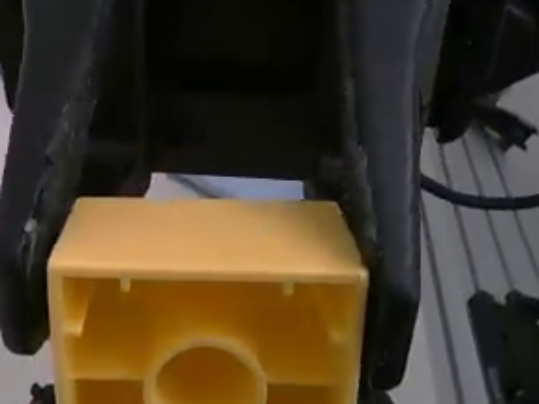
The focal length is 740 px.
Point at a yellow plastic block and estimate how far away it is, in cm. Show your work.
Location: (207, 318)
Endpoints: (59, 402), (354, 402)
Size in the image = 354 - 59 = 295 px
Real size ≈ 2.9 cm
Depth = focal length * real size / size in the image = 740 * 2.9 / 295 = 7.3 cm
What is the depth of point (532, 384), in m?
0.46
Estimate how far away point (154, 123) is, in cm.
14.7
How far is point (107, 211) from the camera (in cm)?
8.1
